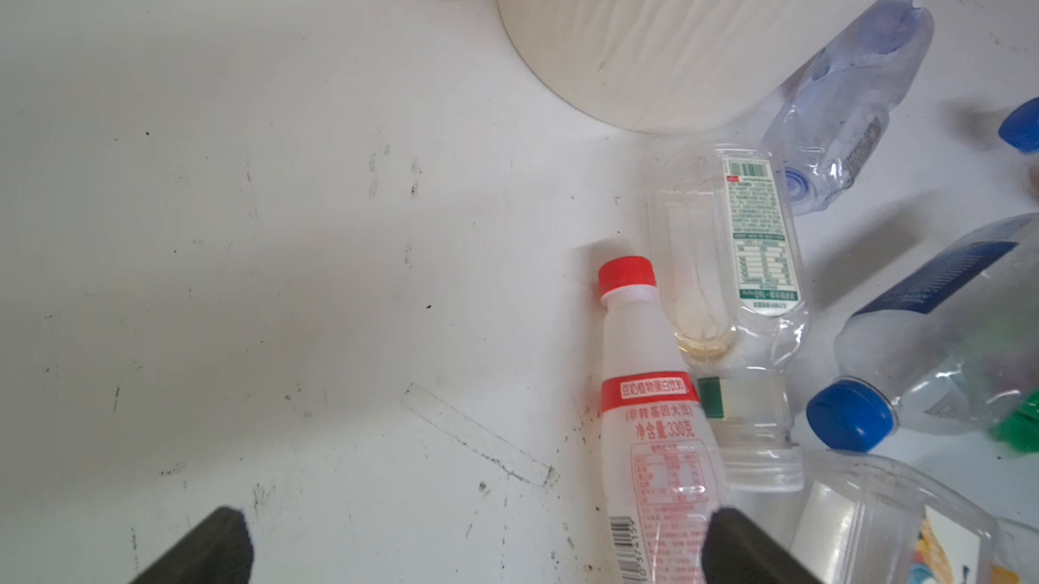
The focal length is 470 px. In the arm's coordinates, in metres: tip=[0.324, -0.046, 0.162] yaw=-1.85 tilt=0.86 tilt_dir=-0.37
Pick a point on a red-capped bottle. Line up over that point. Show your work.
Red-capped bottle: pixel (663, 477)
Going straight down, the gripper lands at: (445, 496)
Gap right in the picture ≈ 0.090 m
Gap up in the picture ≈ 0.009 m
Picture right, in the arm's axes = (cos(yaw), sin(yaw)) = (cos(-1.85), sin(-1.85)) = (-0.276, -0.961)
Picture up, in the arm's axes = (-sin(yaw), cos(yaw)) = (0.961, -0.276)
Move = gap right · picture right + gap up · picture up = 0.090 · (-0.276, -0.961) + 0.009 · (0.961, -0.276) = (-0.016, -0.089) m
Goal = tip + move = (0.324, -0.046) + (-0.016, -0.089) = (0.308, -0.135) m
Length of the move = √((-0.016)² + (-0.089)²) = 0.090 m
Already lined up (within 0.02 m)? 0.090 ≥ 0.02, so no
